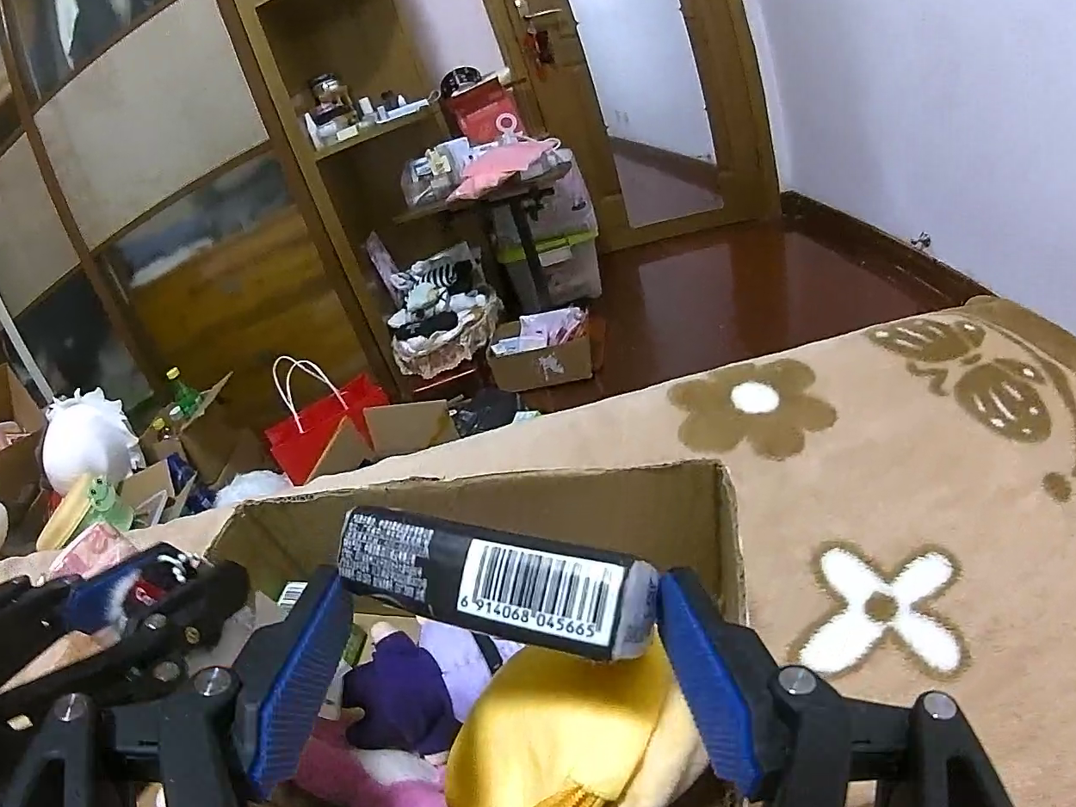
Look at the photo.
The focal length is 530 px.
Edge to edge, the barcoded pack @ (499, 585) spans 20mm.
Straight-line distance, the cardboard box @ (732, 546) to the barcoded pack @ (499, 585): 92mm.
From where the picture was taken, the cardboard box @ (732, 546) is about 153mm away.
